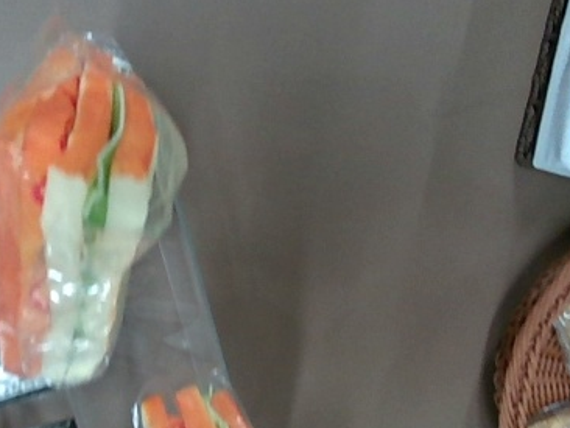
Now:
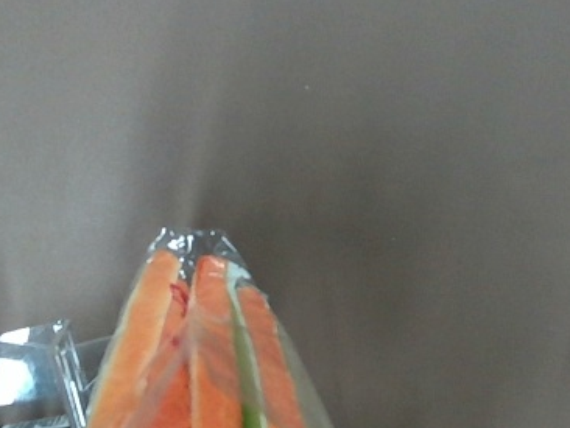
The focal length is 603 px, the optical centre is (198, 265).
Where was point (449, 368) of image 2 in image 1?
[329, 200]
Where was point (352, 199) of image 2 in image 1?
[242, 54]
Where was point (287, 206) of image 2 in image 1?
[186, 60]
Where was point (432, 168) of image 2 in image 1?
[310, 25]
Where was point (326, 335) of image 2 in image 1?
[225, 173]
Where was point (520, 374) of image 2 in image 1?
[389, 204]
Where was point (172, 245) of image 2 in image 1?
hidden
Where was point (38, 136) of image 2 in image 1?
out of view
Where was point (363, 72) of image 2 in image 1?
out of view
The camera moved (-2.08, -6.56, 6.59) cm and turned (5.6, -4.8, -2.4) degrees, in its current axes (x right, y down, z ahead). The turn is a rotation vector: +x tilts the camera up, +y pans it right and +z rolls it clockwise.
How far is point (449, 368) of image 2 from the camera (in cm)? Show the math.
In image 1: (329, 200)
Lens distortion: small
With the camera's turn undone = (329, 200) rotated by (-5.6, 4.8, 2.4) degrees = (384, 265)
Parallax in y = 265 - 368 = -103 px
Pixels from centre = 265 - 265 = 0 px
Depth = (focal length * move down - pixels from centre * move ahead) / parallax = (603 * (-6.56) - 0 * 6.59) / (-103) = (-3955.68 - 0) / (-103) = -3955.68 / (-103) = 38.4 cm
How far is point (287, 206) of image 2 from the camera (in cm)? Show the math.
In image 1: (186, 60)
Lens distortion: small
With the camera's turn undone = (186, 60) rotated by (-5.6, 4.8, 2.4) degrees = (243, 124)
Parallax in y = 124 - 206 = -82 px
Pixels from centre = 124 - 265 = -141 px
Depth = (focal length * move down - pixels from centre * move ahead) / parallax = (603 * (-6.56) - (-141) * 6.59) / (-82) = (-3955.68 - (-929.19)) / (-82) = -3026.49 / (-82) = 36.9 cm
